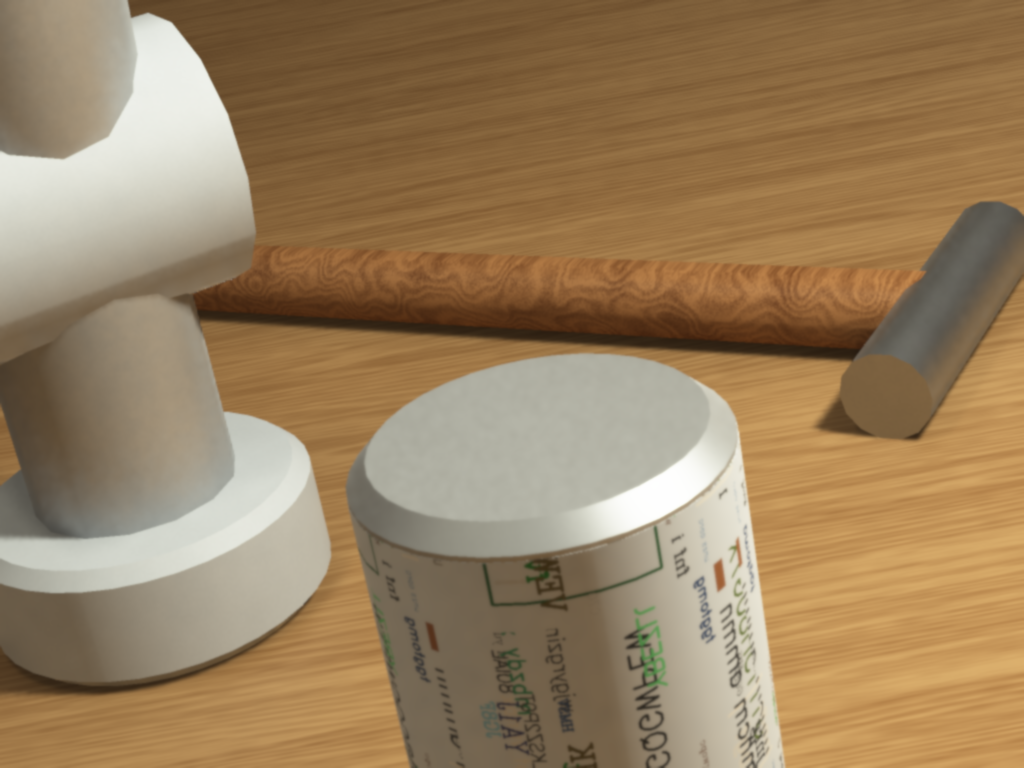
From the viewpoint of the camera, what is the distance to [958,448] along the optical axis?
55.1 centimetres

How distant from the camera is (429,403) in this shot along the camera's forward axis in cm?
34.9

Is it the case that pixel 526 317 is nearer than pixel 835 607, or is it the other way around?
pixel 835 607

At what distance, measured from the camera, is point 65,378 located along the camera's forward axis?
494 mm

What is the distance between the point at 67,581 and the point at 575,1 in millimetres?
609

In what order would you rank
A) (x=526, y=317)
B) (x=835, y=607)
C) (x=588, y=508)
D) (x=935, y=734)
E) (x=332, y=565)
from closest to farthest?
(x=588, y=508) < (x=935, y=734) < (x=835, y=607) < (x=332, y=565) < (x=526, y=317)

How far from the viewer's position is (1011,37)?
2.831 ft

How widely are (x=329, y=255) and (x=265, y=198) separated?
0.154m

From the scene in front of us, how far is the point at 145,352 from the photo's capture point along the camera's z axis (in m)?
0.499

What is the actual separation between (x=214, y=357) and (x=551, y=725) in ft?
1.314

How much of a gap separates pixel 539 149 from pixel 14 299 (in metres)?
0.397

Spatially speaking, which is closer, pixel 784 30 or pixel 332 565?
pixel 332 565

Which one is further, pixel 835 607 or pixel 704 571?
pixel 835 607

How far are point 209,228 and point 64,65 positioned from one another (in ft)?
0.180

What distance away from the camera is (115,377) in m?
0.496

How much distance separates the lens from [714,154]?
79.5 cm

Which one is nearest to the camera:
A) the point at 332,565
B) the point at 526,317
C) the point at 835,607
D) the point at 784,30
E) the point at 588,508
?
the point at 588,508

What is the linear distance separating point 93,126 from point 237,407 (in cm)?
19.9

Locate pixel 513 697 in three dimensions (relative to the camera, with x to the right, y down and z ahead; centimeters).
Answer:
(0.0, 5.0, 31.7)

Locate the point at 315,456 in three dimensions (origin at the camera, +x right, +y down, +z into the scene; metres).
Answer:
(-0.060, 0.022, 0.614)

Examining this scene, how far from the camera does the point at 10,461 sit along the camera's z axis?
0.649 m

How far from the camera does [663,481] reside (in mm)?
311

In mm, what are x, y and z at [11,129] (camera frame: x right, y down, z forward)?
(-115, -59, 462)
